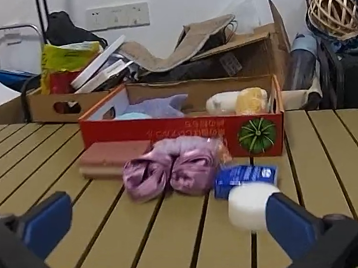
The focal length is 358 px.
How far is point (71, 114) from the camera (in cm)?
79.8
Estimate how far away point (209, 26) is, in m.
0.958
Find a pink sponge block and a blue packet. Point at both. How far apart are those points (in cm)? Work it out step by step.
Pink sponge block: at (111, 158), depth ≈ 51.9 cm
Blue packet: at (245, 177), depth ≈ 42.8 cm
Gap in the image plane ≈ 18.0 cm
Depth gap = 51.9 − 42.8 = 9.1 cm
Total distance = √(gap in the image plane² + depth gap²) = √(18.0² + 9.1²) = 20.2 cm
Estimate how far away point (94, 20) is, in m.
1.356
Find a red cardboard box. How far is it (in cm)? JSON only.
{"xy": [183, 128], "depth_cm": 54.1}
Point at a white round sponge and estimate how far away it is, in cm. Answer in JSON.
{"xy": [247, 206], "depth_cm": 36.4}
